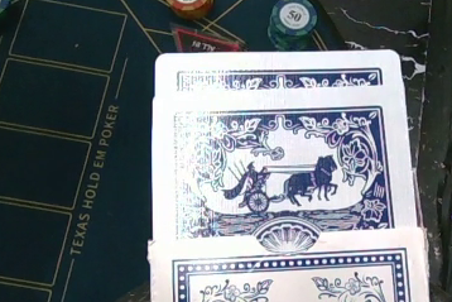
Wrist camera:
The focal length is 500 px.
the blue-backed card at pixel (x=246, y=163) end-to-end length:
6 centimetres
